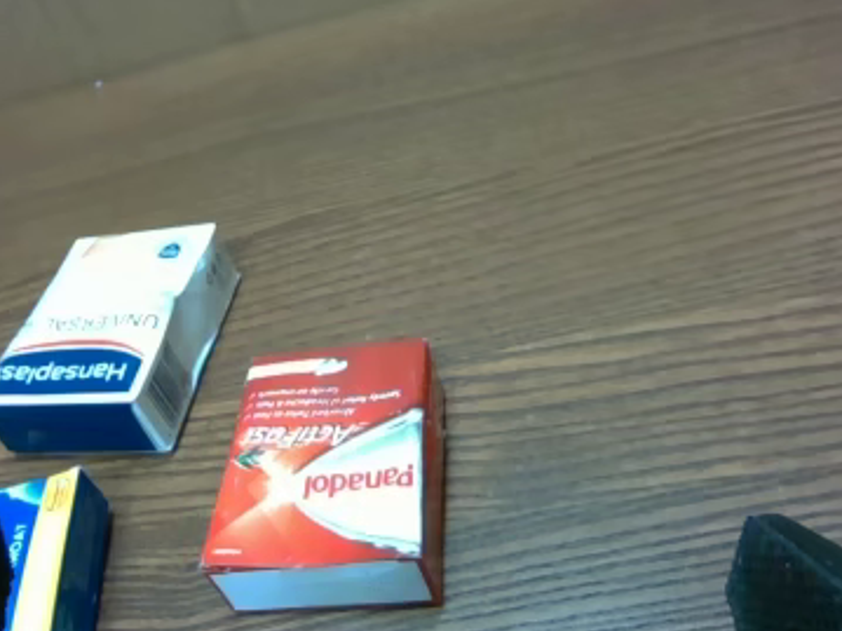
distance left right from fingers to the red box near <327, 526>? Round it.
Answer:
About 0.01 meters to the left.
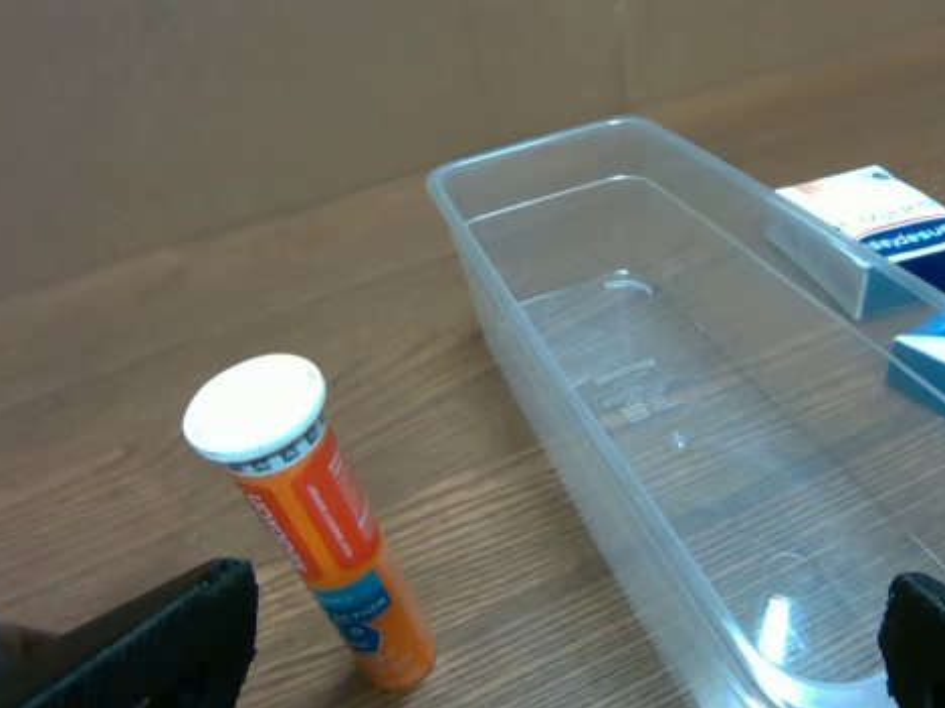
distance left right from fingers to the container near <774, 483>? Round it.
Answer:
About 0.09 meters to the right.
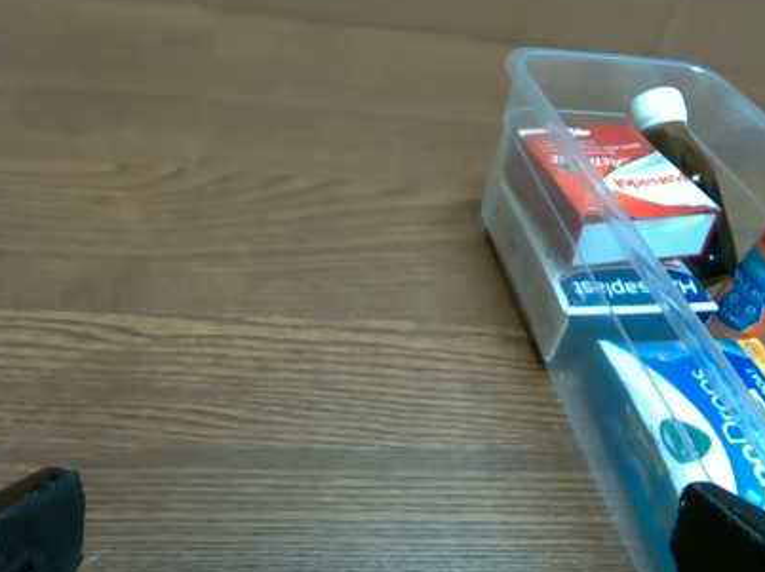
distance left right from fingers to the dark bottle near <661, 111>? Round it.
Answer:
About 0.16 meters to the right.
